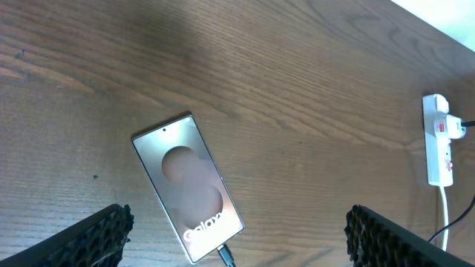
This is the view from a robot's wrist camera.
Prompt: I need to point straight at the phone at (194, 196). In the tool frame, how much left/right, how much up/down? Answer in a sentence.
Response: It's 5.5 centimetres to the left and 12.5 centimetres down.

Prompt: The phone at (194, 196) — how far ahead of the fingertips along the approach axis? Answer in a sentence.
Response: I'd say 15.9 centimetres.

